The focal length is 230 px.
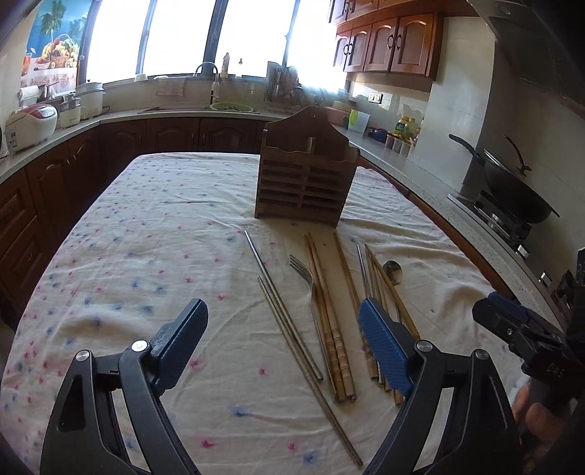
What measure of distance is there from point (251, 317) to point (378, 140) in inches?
58.63

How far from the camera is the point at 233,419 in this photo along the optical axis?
128mm

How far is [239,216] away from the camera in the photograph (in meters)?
0.355

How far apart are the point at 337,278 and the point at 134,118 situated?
1.451m

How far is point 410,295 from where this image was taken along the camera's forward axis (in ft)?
0.889

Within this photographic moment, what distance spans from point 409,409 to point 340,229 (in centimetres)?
34.7

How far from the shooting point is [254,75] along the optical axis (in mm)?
1577

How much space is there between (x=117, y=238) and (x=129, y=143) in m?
1.272

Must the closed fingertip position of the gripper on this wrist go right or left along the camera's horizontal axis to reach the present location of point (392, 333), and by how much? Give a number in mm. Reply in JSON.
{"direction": "right", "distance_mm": 47}

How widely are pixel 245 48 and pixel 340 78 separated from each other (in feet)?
3.041

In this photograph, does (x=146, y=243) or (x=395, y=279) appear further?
(x=395, y=279)

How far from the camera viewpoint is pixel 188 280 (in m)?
0.233

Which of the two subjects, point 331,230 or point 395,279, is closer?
point 395,279

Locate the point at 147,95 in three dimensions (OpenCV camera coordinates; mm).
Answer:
(-1101, -1185, 1332)

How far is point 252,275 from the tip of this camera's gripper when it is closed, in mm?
132

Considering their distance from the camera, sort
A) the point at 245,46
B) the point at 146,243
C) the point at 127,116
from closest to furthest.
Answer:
the point at 146,243
the point at 127,116
the point at 245,46

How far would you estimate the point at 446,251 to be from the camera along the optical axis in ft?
1.265

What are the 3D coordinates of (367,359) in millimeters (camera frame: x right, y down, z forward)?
(84, 117, 187)

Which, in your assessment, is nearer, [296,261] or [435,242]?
[296,261]

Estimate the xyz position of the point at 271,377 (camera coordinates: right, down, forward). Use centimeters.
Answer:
(-0.8, 11.5, 16.4)

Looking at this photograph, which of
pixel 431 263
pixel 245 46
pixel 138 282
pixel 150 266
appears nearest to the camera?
pixel 138 282

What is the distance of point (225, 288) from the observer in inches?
9.19

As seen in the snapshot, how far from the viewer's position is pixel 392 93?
125.2 cm

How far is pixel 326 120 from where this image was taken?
333 millimetres

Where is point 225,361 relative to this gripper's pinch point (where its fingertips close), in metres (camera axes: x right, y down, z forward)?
(-0.048, 0.069, 0.037)

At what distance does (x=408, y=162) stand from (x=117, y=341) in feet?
3.751

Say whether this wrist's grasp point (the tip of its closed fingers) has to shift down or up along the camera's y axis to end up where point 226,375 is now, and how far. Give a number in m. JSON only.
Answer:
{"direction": "down", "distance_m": 0.076}
